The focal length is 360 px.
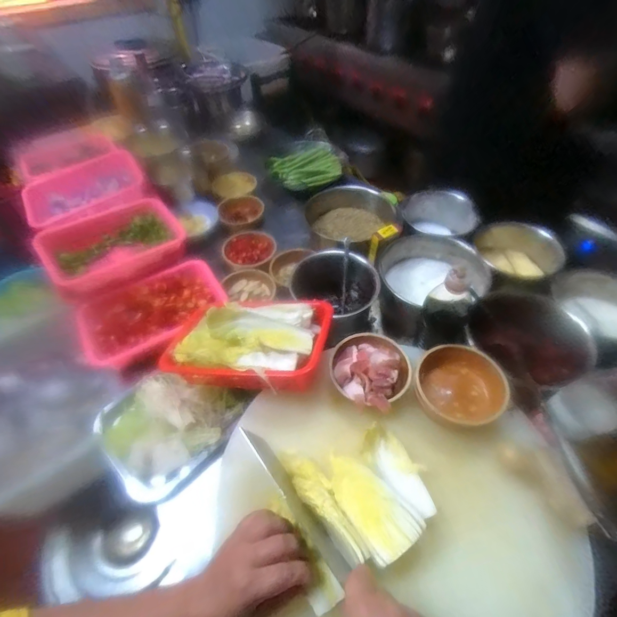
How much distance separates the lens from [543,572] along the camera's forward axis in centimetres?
37.5

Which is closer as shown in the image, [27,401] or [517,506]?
[517,506]

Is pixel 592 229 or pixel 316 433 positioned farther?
pixel 592 229

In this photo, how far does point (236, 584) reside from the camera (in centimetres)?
33.4

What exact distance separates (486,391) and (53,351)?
1.182 meters

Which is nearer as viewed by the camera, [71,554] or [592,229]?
[71,554]

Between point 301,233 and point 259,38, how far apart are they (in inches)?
73.70

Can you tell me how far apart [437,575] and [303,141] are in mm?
1038

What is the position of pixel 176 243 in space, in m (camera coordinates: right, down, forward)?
(-0.269, -0.133, 0.732)

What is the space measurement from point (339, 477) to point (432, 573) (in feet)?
0.443

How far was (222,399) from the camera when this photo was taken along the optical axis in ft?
1.947

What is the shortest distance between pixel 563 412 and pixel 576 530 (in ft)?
0.447

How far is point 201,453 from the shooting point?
53.7 cm

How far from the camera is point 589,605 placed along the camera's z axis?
0.355 meters

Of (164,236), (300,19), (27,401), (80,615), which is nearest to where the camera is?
(80,615)

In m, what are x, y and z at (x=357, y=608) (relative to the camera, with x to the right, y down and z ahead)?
(0.040, 0.245, 0.294)

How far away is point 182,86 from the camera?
119.7 centimetres

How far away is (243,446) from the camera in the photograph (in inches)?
18.84

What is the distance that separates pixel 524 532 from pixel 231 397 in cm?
43.0

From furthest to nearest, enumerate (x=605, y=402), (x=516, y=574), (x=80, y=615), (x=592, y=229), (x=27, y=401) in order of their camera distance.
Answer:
1. (x=592, y=229)
2. (x=27, y=401)
3. (x=605, y=402)
4. (x=516, y=574)
5. (x=80, y=615)

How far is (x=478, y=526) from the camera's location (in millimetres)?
412

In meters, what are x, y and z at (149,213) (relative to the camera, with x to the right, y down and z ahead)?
(-0.333, -0.200, 0.758)

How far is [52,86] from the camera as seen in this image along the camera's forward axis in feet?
5.451
